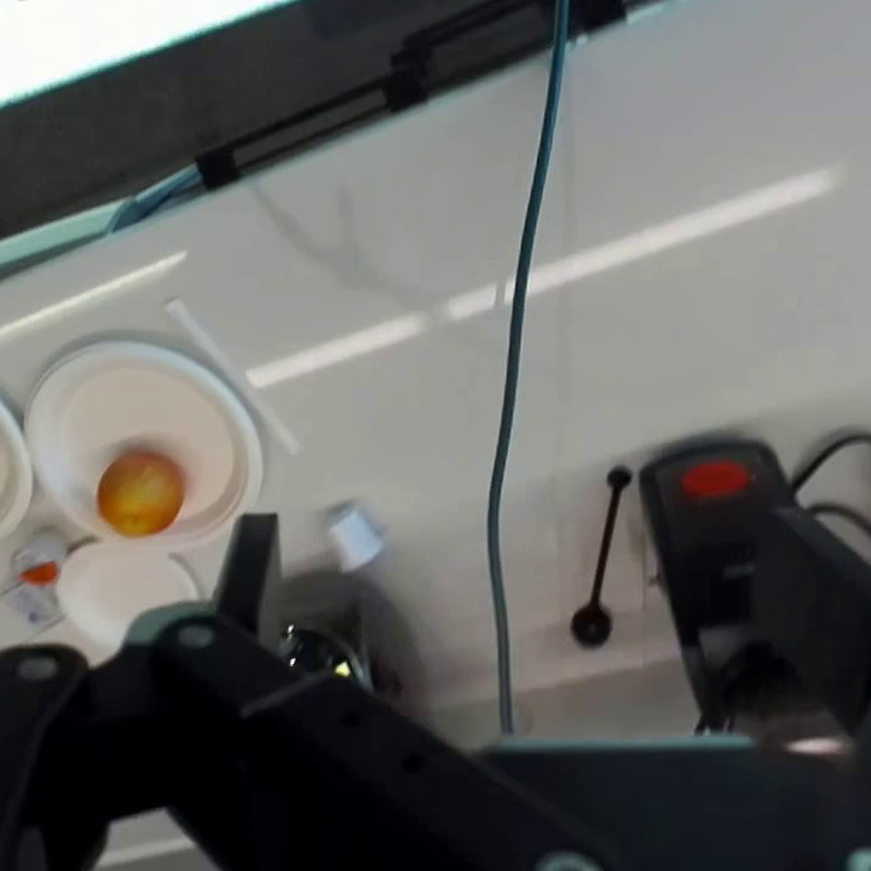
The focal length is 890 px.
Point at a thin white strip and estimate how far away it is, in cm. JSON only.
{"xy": [177, 306], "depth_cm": 76.2}
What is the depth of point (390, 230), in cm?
71.2
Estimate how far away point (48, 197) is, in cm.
156.4
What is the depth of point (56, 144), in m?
1.518
